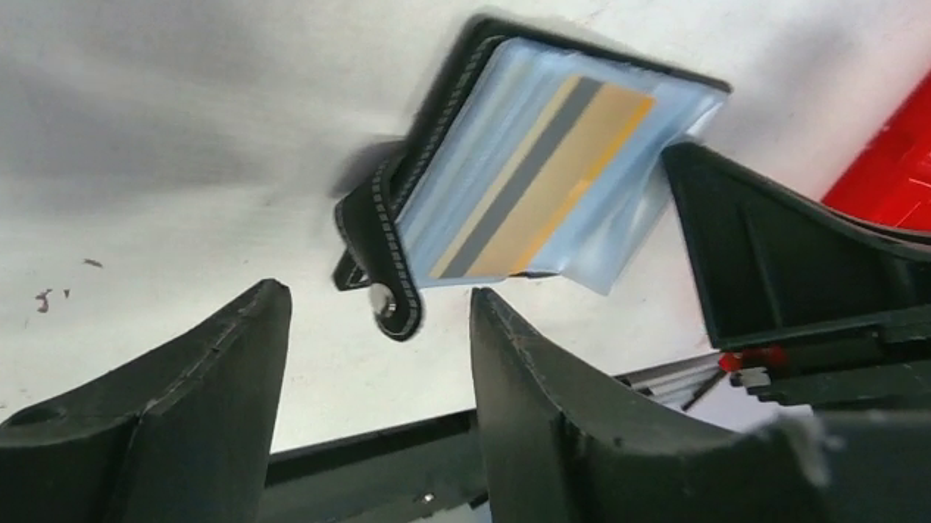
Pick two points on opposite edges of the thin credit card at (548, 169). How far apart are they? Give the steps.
Actual size ≈ 8.5 cm
Opposite edges: (465, 277), (614, 85)
Size in pixels = sqrt((614 - 465)^2 + (277 - 85)^2) = 243 px
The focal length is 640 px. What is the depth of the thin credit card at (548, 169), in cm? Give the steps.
Depth = focal length * actual size / size in pixels = 640 * 8.5 / 243 = 22.4 cm
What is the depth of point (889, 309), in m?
0.212
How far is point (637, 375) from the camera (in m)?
0.574
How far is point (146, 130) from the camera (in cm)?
14.3
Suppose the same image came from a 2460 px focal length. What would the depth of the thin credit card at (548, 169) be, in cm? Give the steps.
Depth = focal length * actual size / size in pixels = 2460 * 8.5 / 243 = 86.0 cm
